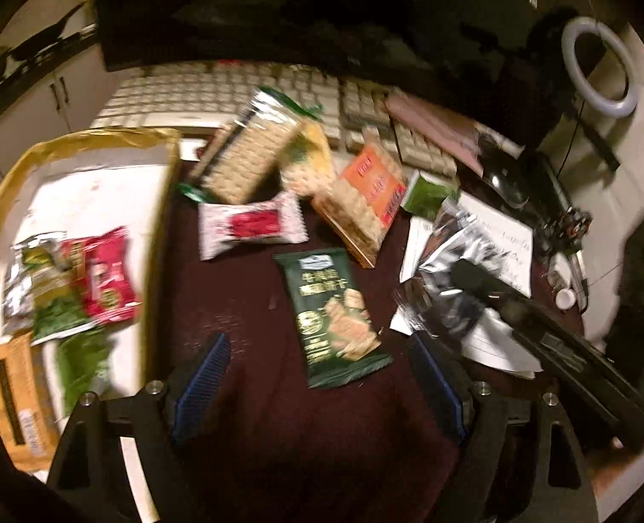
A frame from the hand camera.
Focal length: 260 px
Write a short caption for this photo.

Robot gripper over packaged snacks

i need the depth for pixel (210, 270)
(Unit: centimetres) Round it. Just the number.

16

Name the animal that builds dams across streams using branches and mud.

The beaver

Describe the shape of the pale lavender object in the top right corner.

It is shaped like a round ring with an open centre.

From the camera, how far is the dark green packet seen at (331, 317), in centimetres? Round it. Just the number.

16

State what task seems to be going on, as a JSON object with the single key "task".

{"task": "picking up snack packets from a cluttered desk, possibly to sort them into a tray"}

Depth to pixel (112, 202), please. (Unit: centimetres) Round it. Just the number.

16

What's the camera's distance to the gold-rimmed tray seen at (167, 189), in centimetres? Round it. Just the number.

15

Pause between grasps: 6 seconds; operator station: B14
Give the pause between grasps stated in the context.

6 seconds

